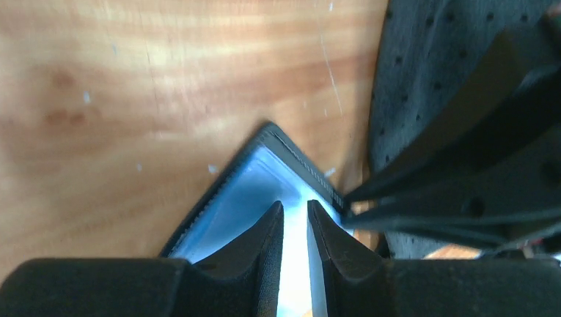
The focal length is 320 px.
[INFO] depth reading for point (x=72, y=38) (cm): 9.4
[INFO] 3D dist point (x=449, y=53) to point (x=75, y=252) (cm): 21.1
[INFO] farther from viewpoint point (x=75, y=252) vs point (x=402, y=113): point (x=402, y=113)
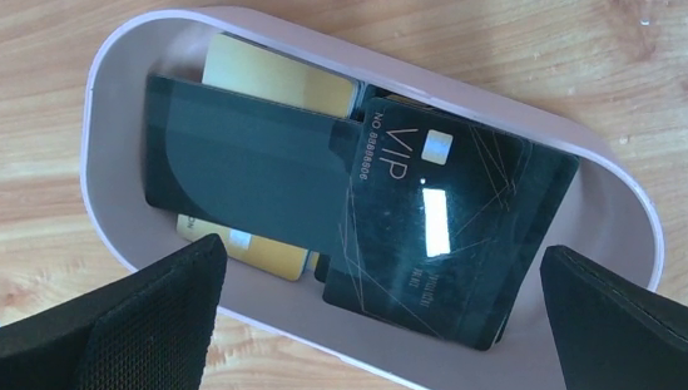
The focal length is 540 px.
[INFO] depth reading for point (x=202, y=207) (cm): 22.0
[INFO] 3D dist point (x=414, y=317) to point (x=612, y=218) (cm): 8.3
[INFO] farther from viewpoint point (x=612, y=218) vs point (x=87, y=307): point (x=612, y=218)
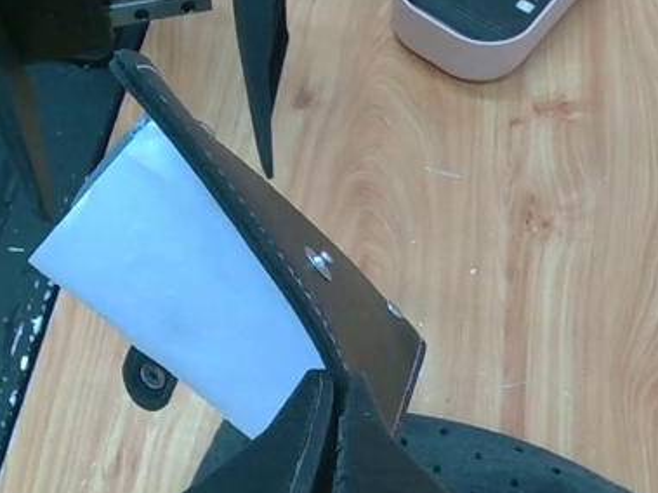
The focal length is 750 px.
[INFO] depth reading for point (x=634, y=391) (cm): 41.3
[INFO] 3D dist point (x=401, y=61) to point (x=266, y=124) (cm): 25.2
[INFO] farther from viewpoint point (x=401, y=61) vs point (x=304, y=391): point (x=401, y=61)
